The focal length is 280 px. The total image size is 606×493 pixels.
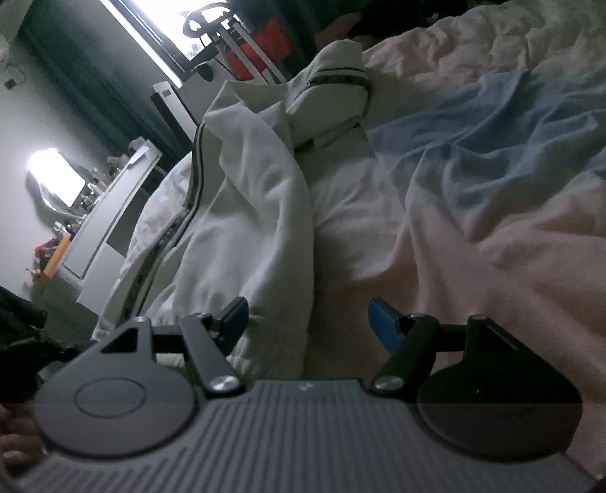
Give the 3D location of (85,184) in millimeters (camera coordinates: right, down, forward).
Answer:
(-1511, -369, 1446)

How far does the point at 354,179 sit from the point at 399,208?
0.07 meters

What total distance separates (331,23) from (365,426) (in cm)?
155.3

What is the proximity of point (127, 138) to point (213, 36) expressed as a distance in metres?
1.26

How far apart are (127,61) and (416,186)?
81.51 inches

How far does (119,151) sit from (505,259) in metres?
2.31

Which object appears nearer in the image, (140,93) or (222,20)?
(222,20)

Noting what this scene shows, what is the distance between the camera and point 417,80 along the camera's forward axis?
13.28 inches

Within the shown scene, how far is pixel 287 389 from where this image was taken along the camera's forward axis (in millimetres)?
55

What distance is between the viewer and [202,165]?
0.43 metres

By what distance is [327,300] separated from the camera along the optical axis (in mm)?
204

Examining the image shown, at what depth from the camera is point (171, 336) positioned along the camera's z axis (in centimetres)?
8.3

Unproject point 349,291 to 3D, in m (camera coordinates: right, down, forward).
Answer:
(0.029, 0.038, 0.198)

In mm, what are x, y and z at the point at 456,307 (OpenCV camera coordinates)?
(85, 39, 143)

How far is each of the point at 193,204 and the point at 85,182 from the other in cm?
171.2

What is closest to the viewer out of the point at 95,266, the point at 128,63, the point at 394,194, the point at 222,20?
the point at 394,194

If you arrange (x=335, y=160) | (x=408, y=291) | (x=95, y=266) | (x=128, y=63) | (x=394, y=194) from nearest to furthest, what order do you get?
(x=408, y=291) → (x=394, y=194) → (x=335, y=160) → (x=95, y=266) → (x=128, y=63)

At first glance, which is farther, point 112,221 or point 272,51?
point 112,221

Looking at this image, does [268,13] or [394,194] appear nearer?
[394,194]

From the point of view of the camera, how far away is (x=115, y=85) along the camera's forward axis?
55.37 inches

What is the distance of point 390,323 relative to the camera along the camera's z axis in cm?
10.5

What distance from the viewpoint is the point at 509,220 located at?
0.16 metres

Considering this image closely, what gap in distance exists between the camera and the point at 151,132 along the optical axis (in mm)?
1694
